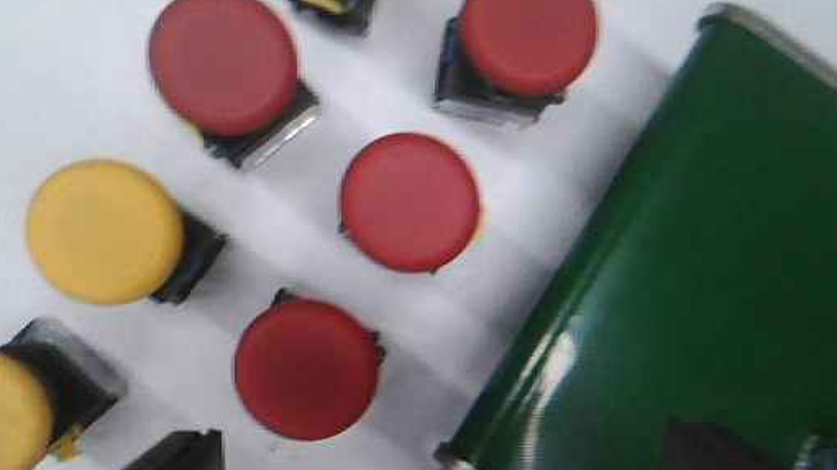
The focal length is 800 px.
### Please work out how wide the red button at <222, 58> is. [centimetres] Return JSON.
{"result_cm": 3.8}

